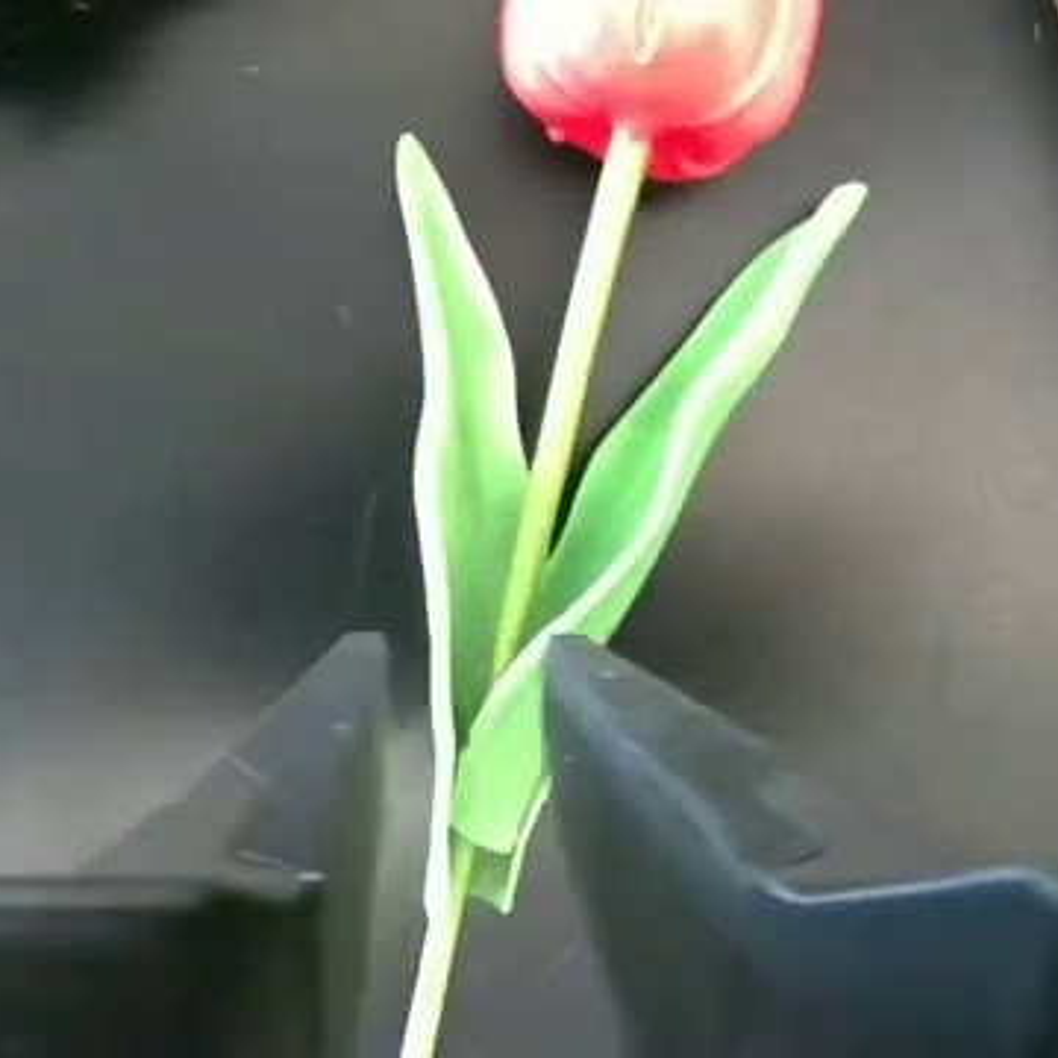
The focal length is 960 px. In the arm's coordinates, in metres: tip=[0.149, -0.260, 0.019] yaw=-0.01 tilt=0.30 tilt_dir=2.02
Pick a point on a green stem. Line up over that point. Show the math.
Green stem: pixel (624, 163)
Where the gripper would land: (489, 665)
Gap right in the image ≈ 0.015 m
Gap up in the image ≈ 0.060 m
Image right, in the arm's axes = (cos(yaw), sin(yaw)) = (cos(-0.01), sin(-0.01)) = (1.000, -0.010)
Image up, in the arm's axes = (-sin(yaw), cos(yaw)) = (0.010, 1.000)
Move = gap right × image right + gap up × image up = 0.015 × (1.000, -0.010) + 0.060 × (0.010, 1.000) = (0.016, 0.060) m
New position = tip + move = (0.149, -0.260) + (0.016, 0.060) = (0.165, -0.200) m
Distance to move = √(0.016² + 0.060²) = 0.062 m
Already lined up (within 0.02 m)? 0.062 ≥ 0.02, so no
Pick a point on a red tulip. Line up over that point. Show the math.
Red tulip: pixel (677, 72)
Where the gripper would land: (489, 665)
Gap right in the image ≈ 0.020 m
Gap up in the image ≈ 0.068 m
Image right, in the arm's axes = (cos(yaw), sin(yaw)) = (cos(-0.01), sin(-0.01)) = (1.000, -0.010)
Image up, in the arm's axes = (-sin(yaw), cos(yaw)) = (0.010, 1.000)
Move = gap right × image right + gap up × image up = 0.020 × (1.000, -0.010) + 0.068 × (0.010, 1.000) = (0.021, 0.068) m
New position = tip + move = (0.149, -0.260) + (0.021, 0.068) = (0.170, -0.192) m
Distance to move = √(0.021² + 0.068²) = 0.071 m
Already lined up (within 0.02 m)? 0.071 ≥ 0.02, so no
